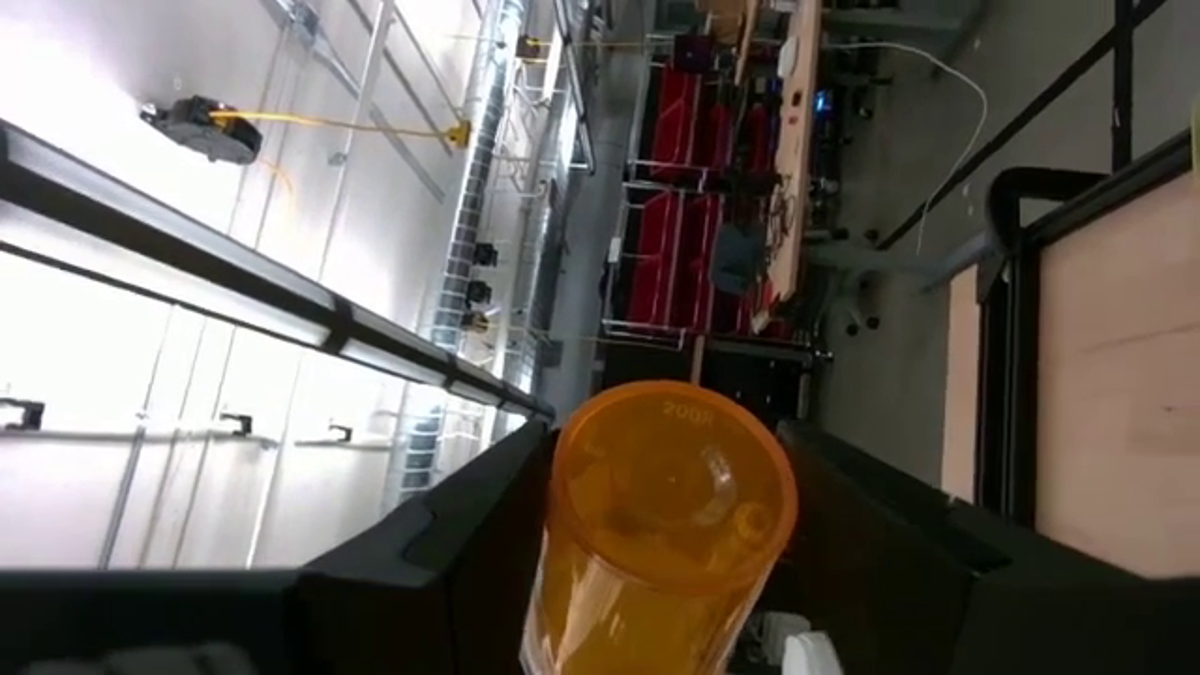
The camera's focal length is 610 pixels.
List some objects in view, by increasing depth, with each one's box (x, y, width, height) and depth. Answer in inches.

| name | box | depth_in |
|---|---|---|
| black metal frame | [973, 131, 219, 396] | 24.6 |
| black metal frame | [0, 120, 555, 300] | 40.1 |
| wooden table | [754, 0, 67, 326] | 104.1 |
| red fabric chair | [746, 105, 26, 67] | 162.1 |
| red fabric chair | [673, 195, 47, 137] | 189.8 |
| red fabric chair | [626, 193, 53, 131] | 193.4 |
| red fabric chair | [696, 105, 37, 66] | 193.7 |
| red fabric chair | [651, 68, 48, 112] | 196.3 |

